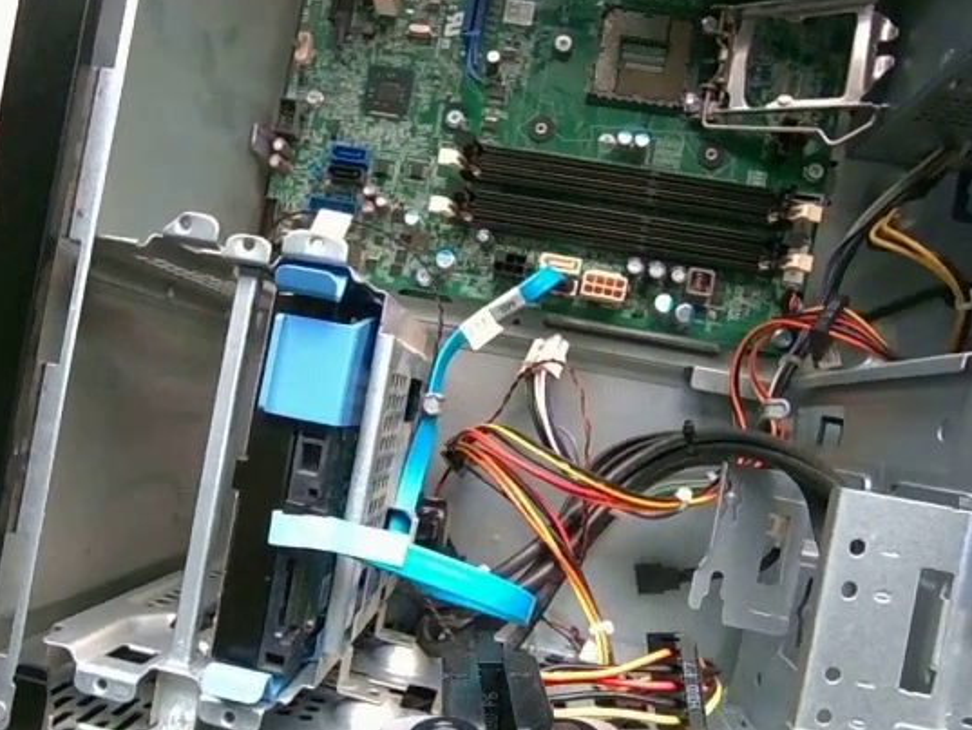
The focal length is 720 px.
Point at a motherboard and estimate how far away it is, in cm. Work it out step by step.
Location: (495, 111)
Edges: (294, 65), (829, 168)
Size in pixels = √((829 − 294)² + (168 − 65)²) = 545 px
True size ≈ 24.1 cm
Distance from the camera = focal length × true size ÷ size in pixels = 720 × 24.1 ÷ 545 = 31.8 cm
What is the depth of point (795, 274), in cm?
30.1
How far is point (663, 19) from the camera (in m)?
0.309
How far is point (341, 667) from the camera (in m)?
0.220
